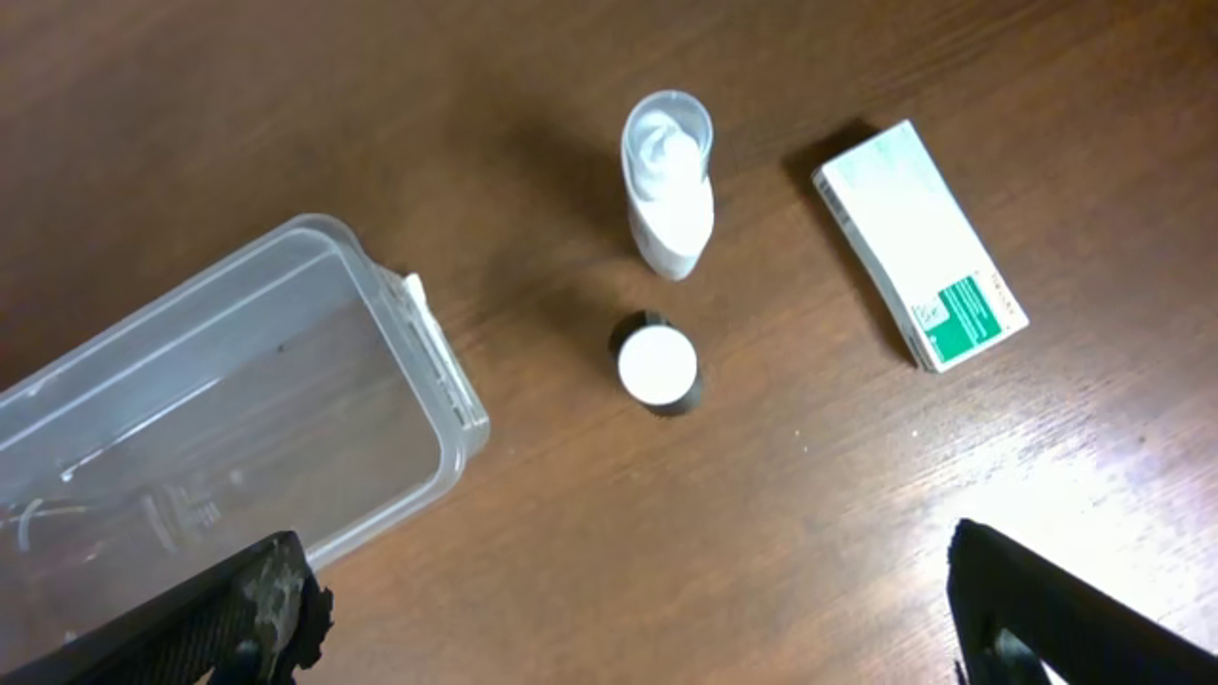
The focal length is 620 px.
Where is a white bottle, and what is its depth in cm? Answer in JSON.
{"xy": [668, 191], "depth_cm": 23.3}
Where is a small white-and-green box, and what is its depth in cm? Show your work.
Location: (922, 271)
Opposite edges: (859, 144), (979, 352)
Size in the image = sqrt((979 - 859)^2 + (352 - 144)^2) = 240 px
True size ≈ 12.1 cm
Depth = focal length * true size / size in the image = 620 * 12.1 / 240 = 31.3 cm
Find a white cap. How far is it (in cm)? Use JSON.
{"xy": [655, 366], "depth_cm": 23.5}
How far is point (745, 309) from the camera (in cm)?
34.3
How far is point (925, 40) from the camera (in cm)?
34.1
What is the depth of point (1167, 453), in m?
0.326
